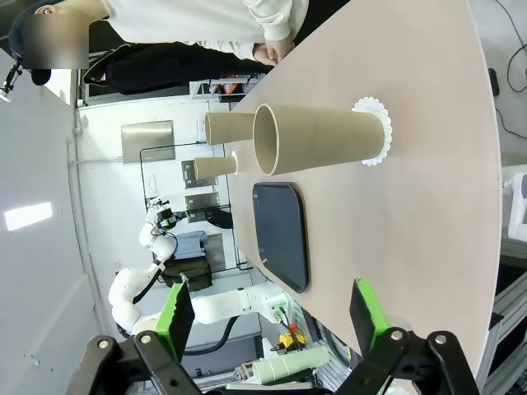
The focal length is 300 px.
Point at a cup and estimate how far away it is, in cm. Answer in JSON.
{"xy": [295, 137], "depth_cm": 31.5}
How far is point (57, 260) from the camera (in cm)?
285.6
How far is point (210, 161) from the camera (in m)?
1.107
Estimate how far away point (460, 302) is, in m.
0.274
